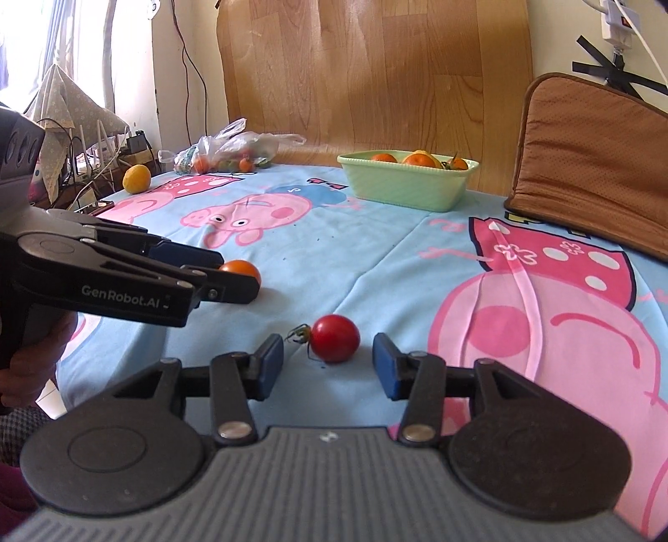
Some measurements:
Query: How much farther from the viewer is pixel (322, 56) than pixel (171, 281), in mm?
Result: 431
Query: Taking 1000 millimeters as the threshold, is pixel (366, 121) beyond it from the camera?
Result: no
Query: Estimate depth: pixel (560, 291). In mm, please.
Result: 188
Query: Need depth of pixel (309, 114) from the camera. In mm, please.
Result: 645
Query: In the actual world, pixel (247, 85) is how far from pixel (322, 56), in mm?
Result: 249
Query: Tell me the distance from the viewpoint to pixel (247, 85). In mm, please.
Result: 699
